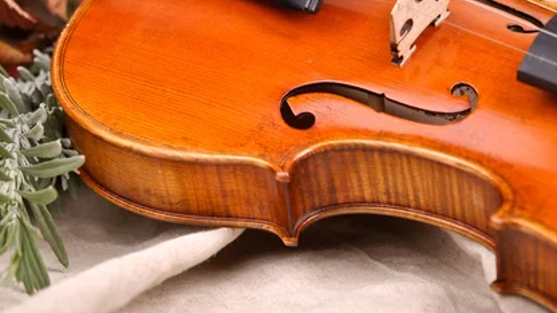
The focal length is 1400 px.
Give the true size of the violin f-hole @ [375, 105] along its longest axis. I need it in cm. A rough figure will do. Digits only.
6
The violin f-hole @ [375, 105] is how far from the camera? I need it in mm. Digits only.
452
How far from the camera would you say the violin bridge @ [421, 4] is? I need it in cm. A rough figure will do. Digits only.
46
